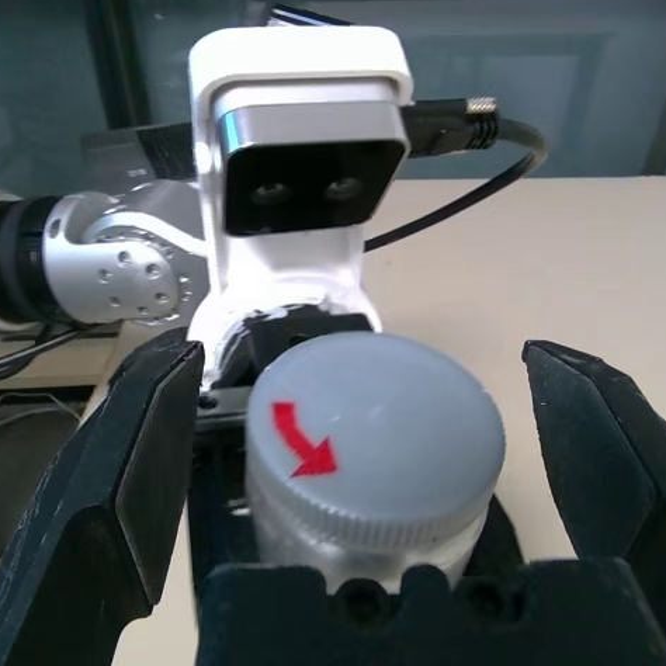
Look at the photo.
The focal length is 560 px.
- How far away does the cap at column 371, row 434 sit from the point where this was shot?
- Somewhere near 10.8 centimetres.
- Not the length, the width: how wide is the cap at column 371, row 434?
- 5.0 centimetres, roughly.
